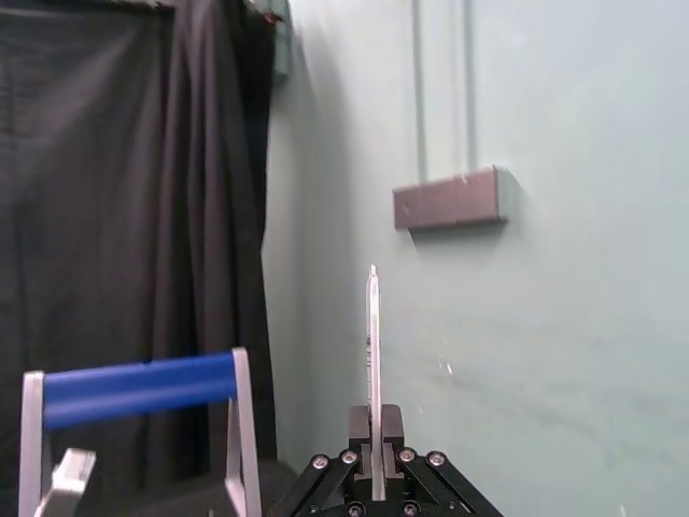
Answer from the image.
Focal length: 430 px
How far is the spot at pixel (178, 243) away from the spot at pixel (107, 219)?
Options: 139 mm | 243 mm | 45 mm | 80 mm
243 mm
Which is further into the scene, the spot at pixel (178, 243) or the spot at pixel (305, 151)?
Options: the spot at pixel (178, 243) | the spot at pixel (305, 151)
the spot at pixel (305, 151)
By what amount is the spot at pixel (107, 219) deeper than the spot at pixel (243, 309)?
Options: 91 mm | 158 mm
158 mm
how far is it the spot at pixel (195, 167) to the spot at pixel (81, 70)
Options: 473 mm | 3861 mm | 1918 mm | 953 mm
473 mm
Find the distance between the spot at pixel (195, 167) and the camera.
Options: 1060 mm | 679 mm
1060 mm
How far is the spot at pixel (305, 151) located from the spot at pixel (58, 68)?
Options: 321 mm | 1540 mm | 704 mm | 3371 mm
704 mm
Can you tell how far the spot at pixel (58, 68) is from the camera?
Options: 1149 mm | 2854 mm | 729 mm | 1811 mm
1149 mm
